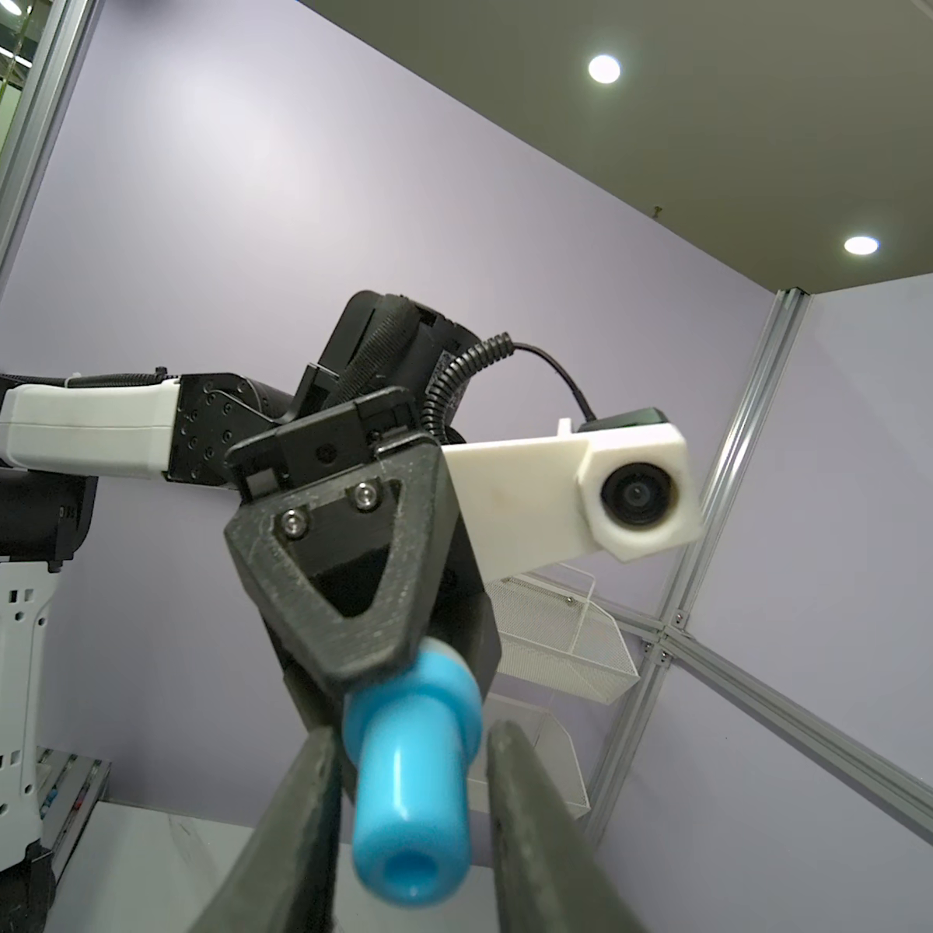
### fingers to the blue cap how far
[millimetres] Roughly is fine.
14 mm

